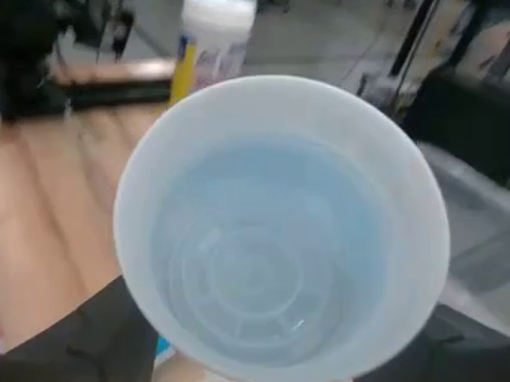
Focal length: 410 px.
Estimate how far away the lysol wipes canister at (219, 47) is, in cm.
59.6
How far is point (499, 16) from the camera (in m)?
2.55
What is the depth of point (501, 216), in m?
0.41
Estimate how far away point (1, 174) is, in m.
0.53
